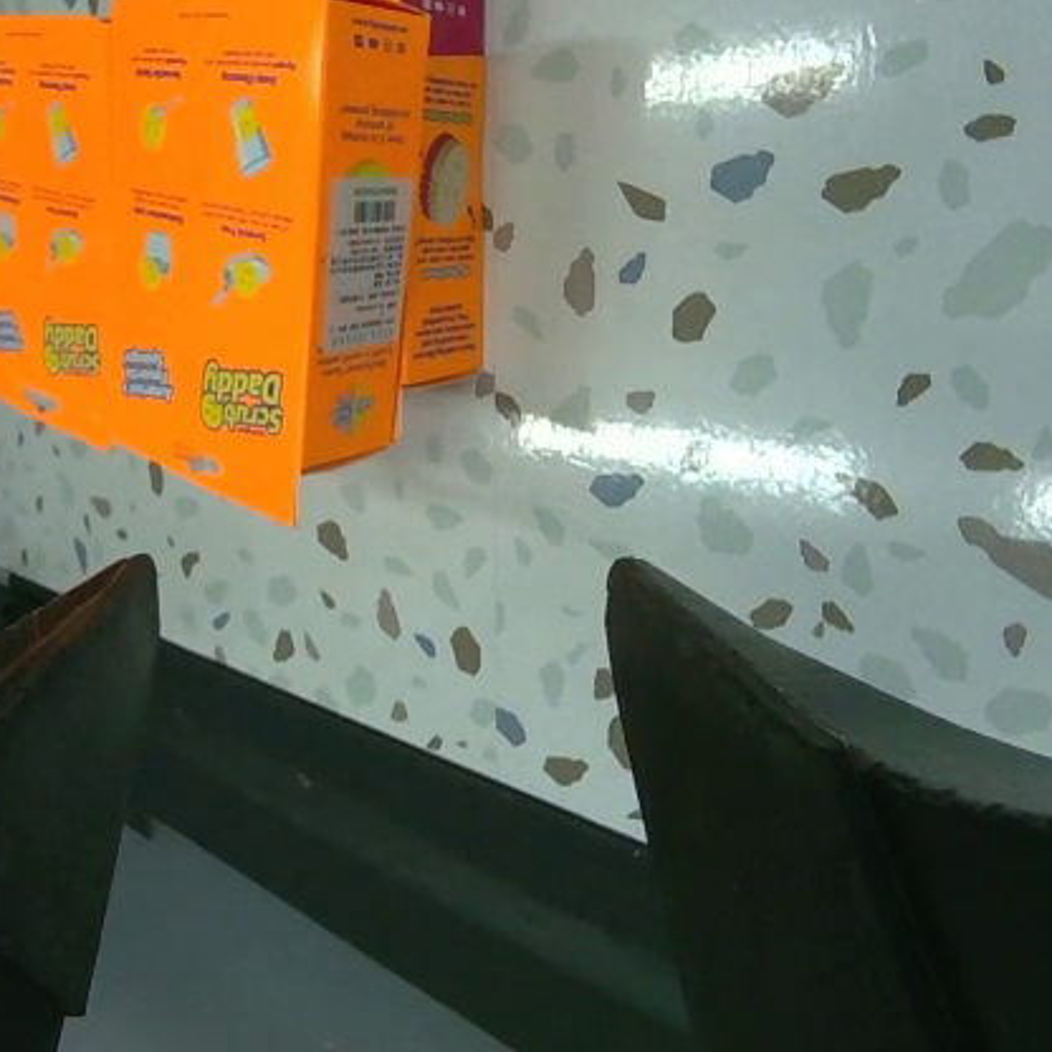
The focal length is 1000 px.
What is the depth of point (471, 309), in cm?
33.6
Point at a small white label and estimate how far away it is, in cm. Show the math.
Location: (373, 206)
Opposite edges: (364, 344), (373, 177)
Size in the image = sqrt((373 - 364)^2 + (344 - 177)^2) = 167 px
Physical size: about 4.8 cm
Depth = focal length * physical size / size in the image = 1000 * 4.8 / 167 = 28.7 cm
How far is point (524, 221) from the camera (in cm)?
32.6
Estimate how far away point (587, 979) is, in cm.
36.1
